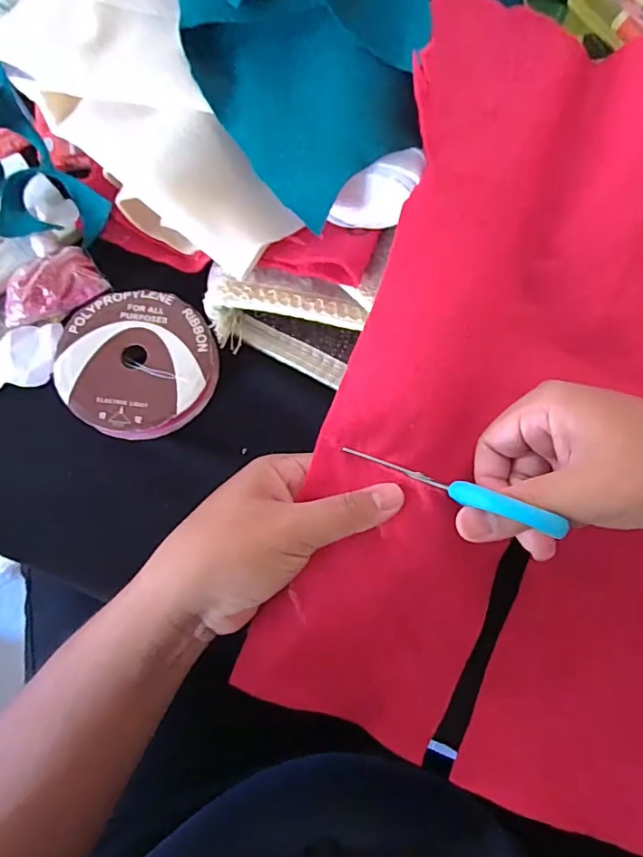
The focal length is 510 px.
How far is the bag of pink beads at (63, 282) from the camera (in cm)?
33.7
